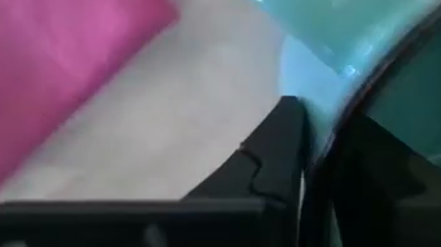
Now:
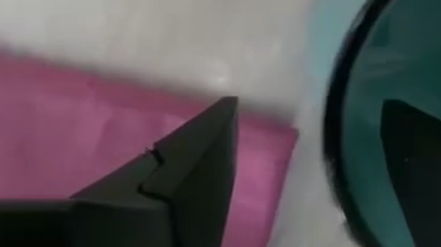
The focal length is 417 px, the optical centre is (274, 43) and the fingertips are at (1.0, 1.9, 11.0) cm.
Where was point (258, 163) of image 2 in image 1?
[107, 11]
